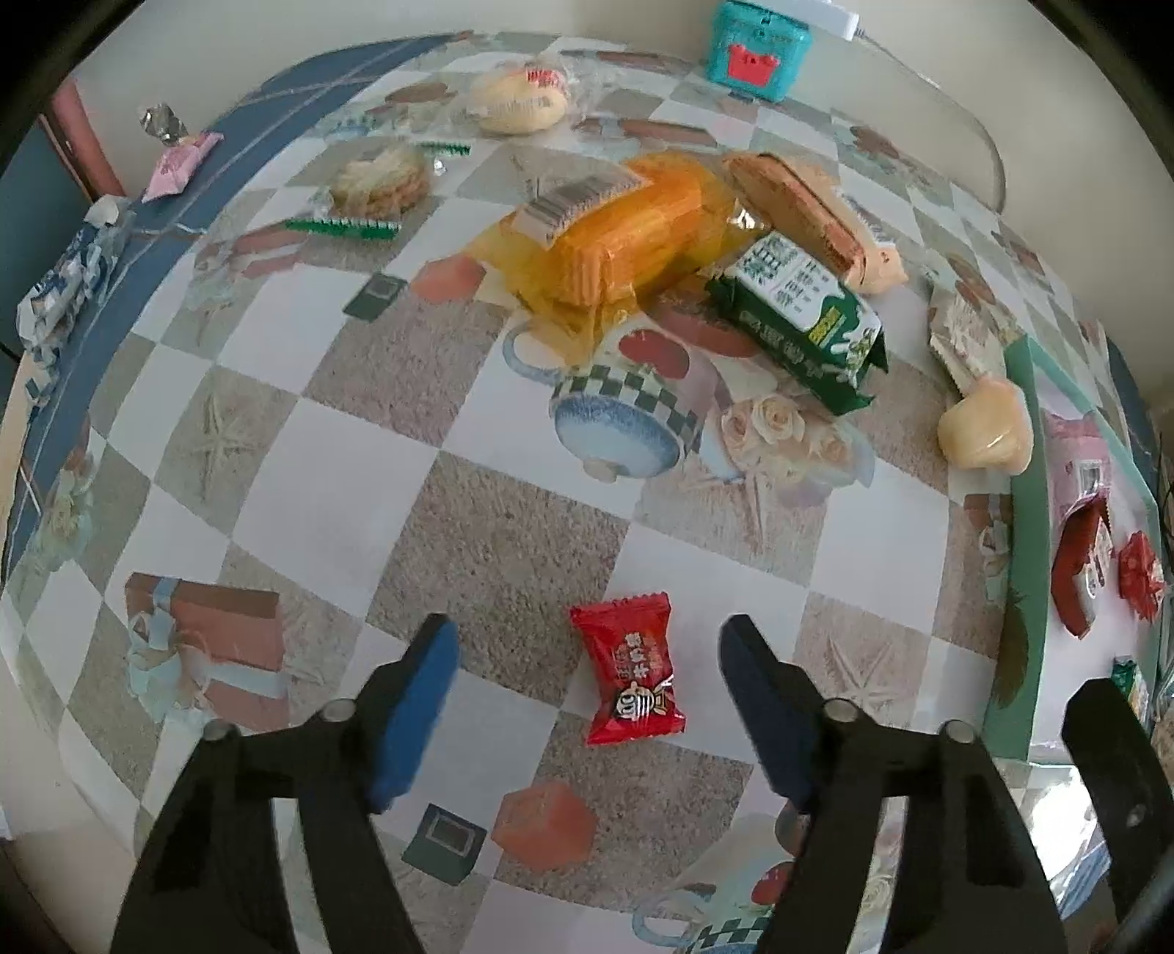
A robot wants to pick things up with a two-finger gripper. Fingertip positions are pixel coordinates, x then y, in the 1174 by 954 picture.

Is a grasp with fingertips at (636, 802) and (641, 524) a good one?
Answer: Yes

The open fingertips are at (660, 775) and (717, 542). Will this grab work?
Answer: No

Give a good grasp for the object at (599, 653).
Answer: [[550, 680], [700, 658]]

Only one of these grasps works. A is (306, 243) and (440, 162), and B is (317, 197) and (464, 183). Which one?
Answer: B

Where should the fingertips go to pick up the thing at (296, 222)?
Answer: [[321, 196], [439, 204]]

